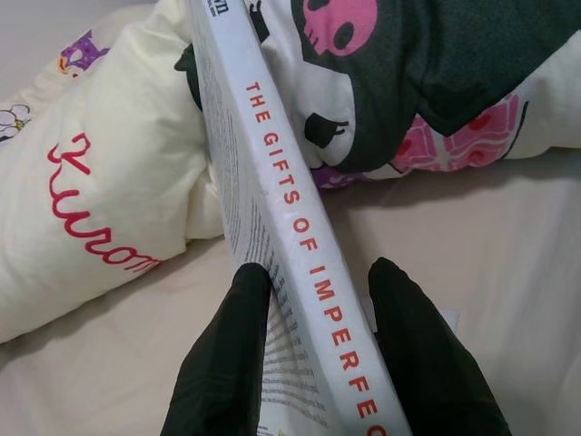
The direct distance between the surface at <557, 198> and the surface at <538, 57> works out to 3.5in.
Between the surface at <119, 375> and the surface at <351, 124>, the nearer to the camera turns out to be the surface at <351, 124>.
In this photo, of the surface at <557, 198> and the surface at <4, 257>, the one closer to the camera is the surface at <557, 198>.
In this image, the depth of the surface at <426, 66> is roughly 6.5in.
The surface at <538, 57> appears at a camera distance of 6.1in.
